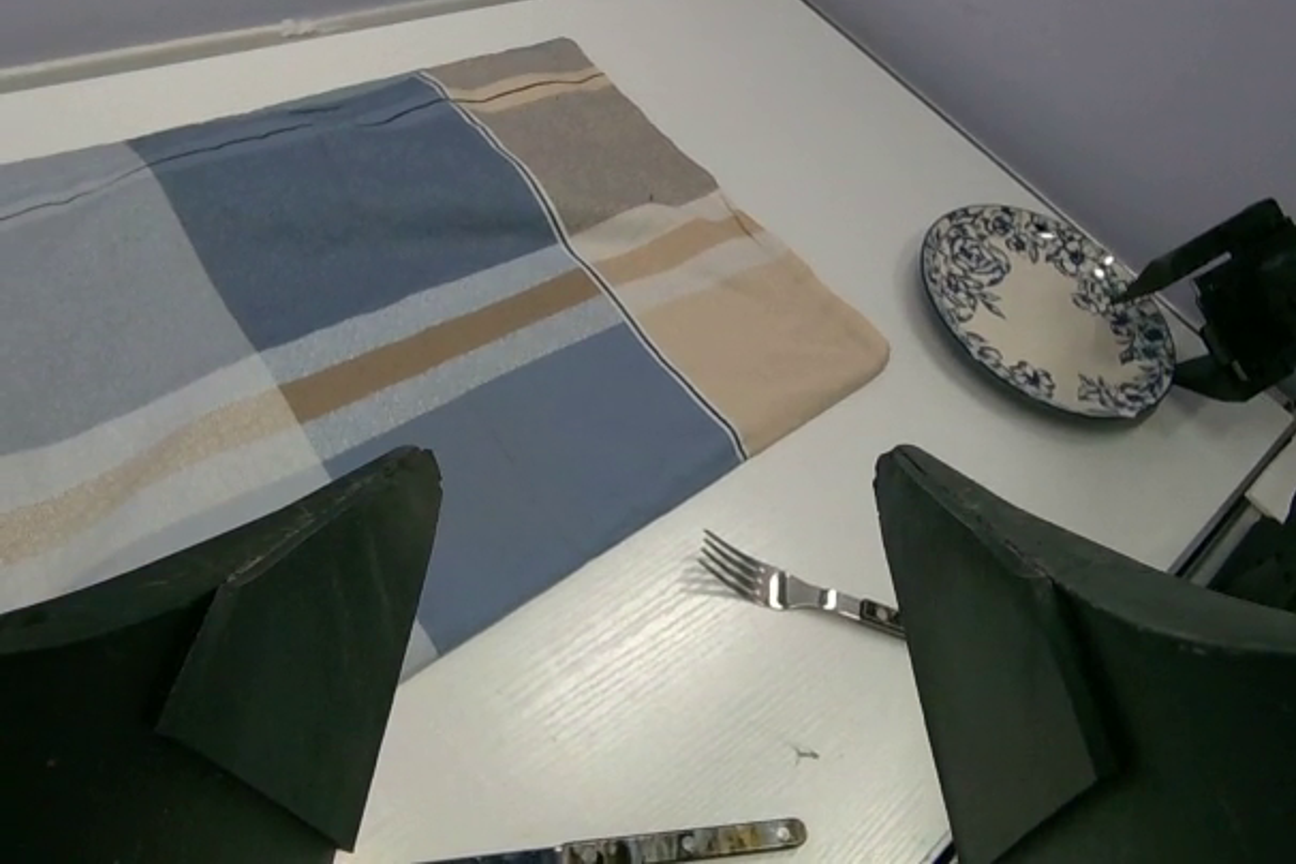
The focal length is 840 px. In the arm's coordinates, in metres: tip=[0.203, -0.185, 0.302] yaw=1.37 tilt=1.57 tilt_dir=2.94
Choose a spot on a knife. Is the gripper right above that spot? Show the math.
Knife: at (762, 832)
Going straight down, the gripper lands at: (523, 801)
Error right in the image ≈ 0.111 m
Error up in the image ≈ -0.009 m
Image right, in the arm's axes = (cos(yaw), sin(yaw)) = (cos(1.37), sin(1.37)) = (0.199, 0.980)
Image up, in the arm's axes = (-sin(yaw), cos(yaw)) = (-0.980, 0.199)
Move = error right × image right + error up × image up = 0.111 × (0.199, 0.980) + (-0.009) × (-0.980, 0.199) = (0.031, 0.107) m
Goal = tip + move = (0.203, -0.185) + (0.031, 0.107) = (0.234, -0.078) m
Length of the move = √(0.031² + 0.107²) = 0.111 m
Lined up (within 0.02 m)? 0.111 ≥ 0.02, so no
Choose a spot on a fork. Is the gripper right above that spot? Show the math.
Fork: at (743, 574)
Going straight down, the gripper lands at: (523, 801)
Error right in the image ≈ 0.107 m
Error up in the image ≈ 0.119 m
Image right, in the arm's axes = (cos(yaw), sin(yaw)) = (cos(1.37), sin(1.37)) = (0.199, 0.980)
Image up, in the arm's axes = (-sin(yaw), cos(yaw)) = (-0.980, 0.199)
Move = error right × image right + error up × image up = 0.107 × (0.199, 0.980) + 0.119 × (-0.980, 0.199) = (-0.095, 0.129) m
Goal = tip + move = (0.203, -0.185) + (-0.095, 0.129) = (0.108, -0.056) m
Length of the move = √((-0.095)² + 0.129²) = 0.160 m
Lined up (within 0.02 m)? 0.160 ≥ 0.02, so no
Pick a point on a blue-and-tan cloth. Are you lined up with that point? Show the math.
Blue-and-tan cloth: at (463, 259)
Going straight down, the gripper lands at: (523, 801)
Error right in the image ≈ -0.076 m
Error up in the image ≈ 0.313 m
Image right, in the arm's axes = (cos(yaw), sin(yaw)) = (cos(1.37), sin(1.37)) = (0.199, 0.980)
Image up, in the arm's axes = (-sin(yaw), cos(yaw)) = (-0.980, 0.199)
Move = error right × image right + error up × image up = -0.076 × (0.199, 0.980) + 0.313 × (-0.980, 0.199) = (-0.322, -0.012) m
Goal = tip + move = (0.203, -0.185) + (-0.322, -0.012) = (-0.119, -0.197) m
Length of the move = √((-0.322)² + (-0.012)²) = 0.322 m
Lined up (within 0.02 m)? 0.322 ≥ 0.02, so no
